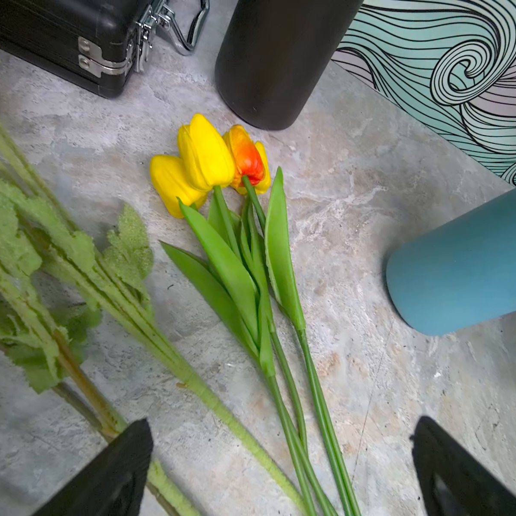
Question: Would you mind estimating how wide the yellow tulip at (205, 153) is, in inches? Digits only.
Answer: 1.2

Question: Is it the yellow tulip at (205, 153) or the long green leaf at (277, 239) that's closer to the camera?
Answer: yellow tulip

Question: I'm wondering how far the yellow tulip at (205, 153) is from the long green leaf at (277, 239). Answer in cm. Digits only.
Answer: 7.8

